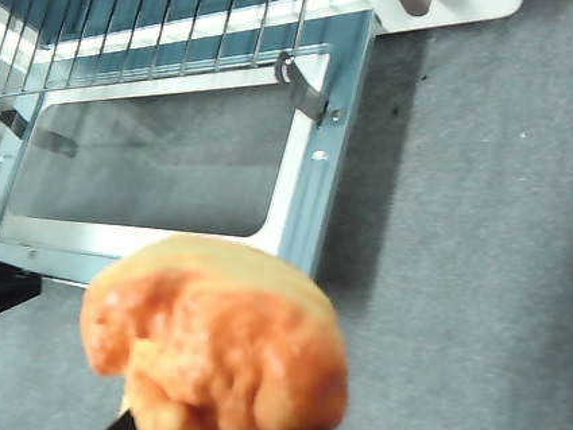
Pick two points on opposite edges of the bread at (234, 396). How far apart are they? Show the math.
True size ≈ 3.3 cm
Edge pixels: (136, 426), (345, 363)
Apparent size = √((345 − 136)² + (426 − 363)²) = 218 px
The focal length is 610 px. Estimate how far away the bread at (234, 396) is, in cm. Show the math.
Distance from the camera = focal length × true size / apparent size = 610 × 3.3 / 218 = 9.2 cm
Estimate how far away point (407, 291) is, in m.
0.292
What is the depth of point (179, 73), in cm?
37.9
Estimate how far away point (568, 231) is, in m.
0.260
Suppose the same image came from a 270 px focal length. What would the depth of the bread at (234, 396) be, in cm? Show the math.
Distance from the camera = focal length × true size / apparent size = 270 × 3.3 / 218 = 4.1 cm
